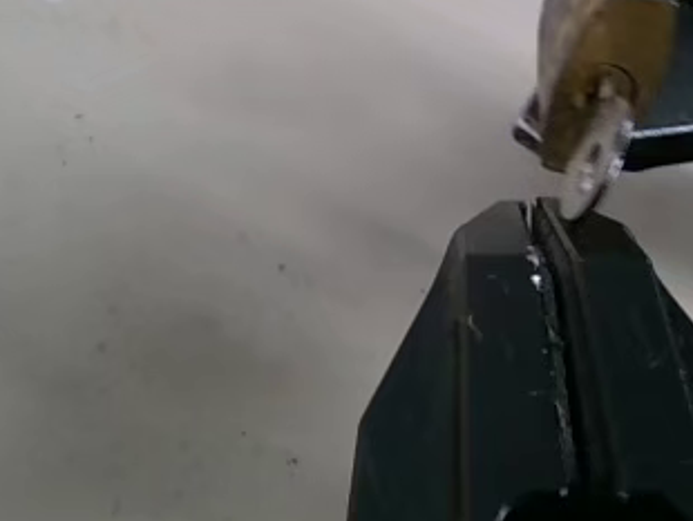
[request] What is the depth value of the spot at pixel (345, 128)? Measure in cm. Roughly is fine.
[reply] Maybe 25cm.
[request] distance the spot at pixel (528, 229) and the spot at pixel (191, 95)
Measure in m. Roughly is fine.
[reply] Straight line: 0.17m.
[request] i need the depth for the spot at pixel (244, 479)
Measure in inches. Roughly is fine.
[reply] Approximately 7in.
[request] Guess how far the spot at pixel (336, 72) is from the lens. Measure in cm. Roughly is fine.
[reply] 27cm or so.
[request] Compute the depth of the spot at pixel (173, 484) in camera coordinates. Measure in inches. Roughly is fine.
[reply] About 7in.
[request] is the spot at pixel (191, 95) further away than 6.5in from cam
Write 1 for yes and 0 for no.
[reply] 1
